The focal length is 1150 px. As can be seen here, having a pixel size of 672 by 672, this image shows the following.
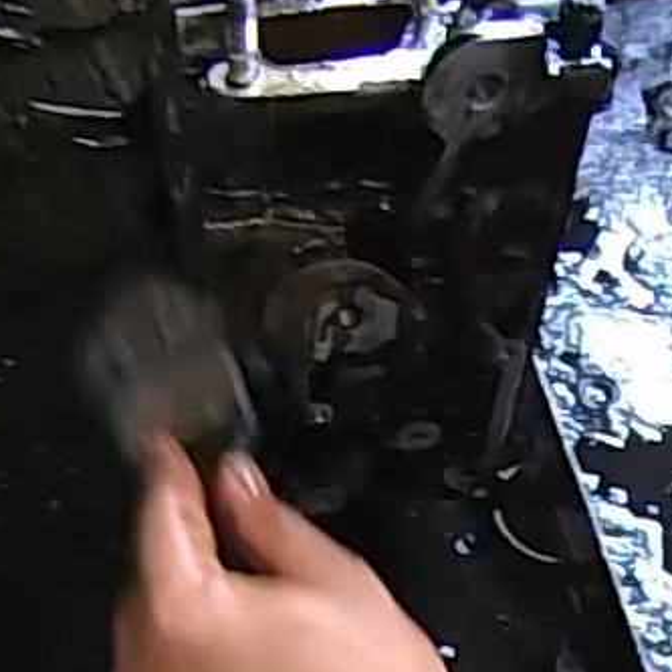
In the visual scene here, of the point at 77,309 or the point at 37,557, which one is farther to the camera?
the point at 77,309

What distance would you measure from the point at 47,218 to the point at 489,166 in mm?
377

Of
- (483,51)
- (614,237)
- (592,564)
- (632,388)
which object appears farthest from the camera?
(614,237)

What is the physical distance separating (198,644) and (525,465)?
0.297 metres

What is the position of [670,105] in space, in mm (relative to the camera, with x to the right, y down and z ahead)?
(207, -141, 752)

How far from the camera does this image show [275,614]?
29.1 cm

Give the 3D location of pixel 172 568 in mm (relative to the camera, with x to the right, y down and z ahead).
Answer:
(-43, 62, 300)

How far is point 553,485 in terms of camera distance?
549 millimetres

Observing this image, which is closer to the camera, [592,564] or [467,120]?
[467,120]

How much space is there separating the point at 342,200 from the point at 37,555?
0.249m

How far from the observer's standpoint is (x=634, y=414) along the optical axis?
60.8 cm

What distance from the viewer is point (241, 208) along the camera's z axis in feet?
1.221

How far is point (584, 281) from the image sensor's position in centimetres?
66.2

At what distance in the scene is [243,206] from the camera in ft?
1.220

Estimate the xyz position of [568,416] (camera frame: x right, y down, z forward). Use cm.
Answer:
(11.9, 4.2, 60.5)

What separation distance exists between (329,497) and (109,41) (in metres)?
0.406

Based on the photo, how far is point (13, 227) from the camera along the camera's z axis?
0.664 meters

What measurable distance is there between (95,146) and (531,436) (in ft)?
1.072

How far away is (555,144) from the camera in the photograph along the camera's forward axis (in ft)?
1.175

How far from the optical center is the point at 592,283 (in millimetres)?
662

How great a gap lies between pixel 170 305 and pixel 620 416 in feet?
1.000

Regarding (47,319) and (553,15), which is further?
(47,319)

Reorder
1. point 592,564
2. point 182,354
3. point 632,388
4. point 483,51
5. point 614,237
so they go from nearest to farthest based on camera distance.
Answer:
1. point 483,51
2. point 182,354
3. point 592,564
4. point 632,388
5. point 614,237
